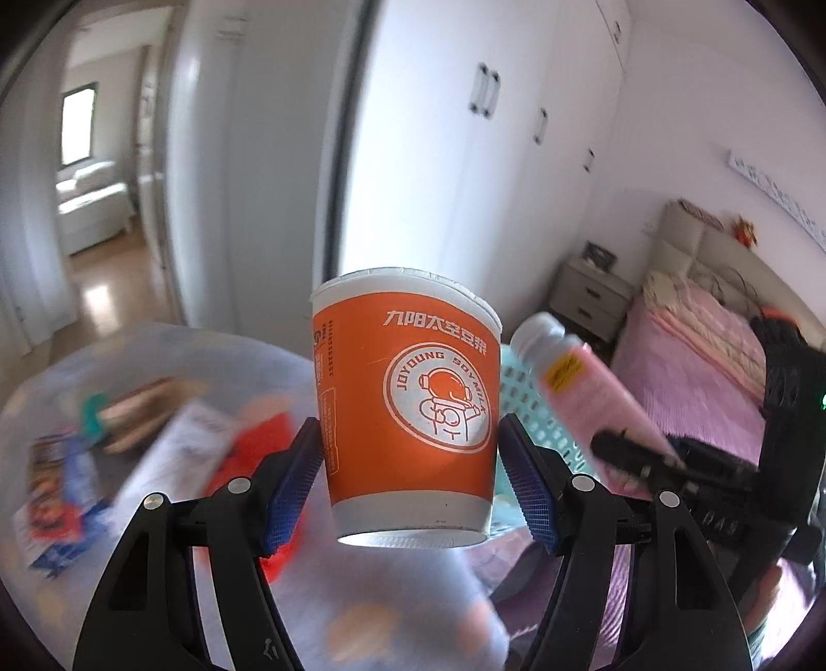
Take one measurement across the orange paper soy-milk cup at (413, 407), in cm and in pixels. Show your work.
Physical size ≈ 6.2 cm
Edge pixels: (318, 407), (498, 407)
Apparent size = 498 - 318 = 180 px
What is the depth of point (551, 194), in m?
1.19
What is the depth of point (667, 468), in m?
0.11
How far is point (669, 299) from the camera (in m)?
1.19
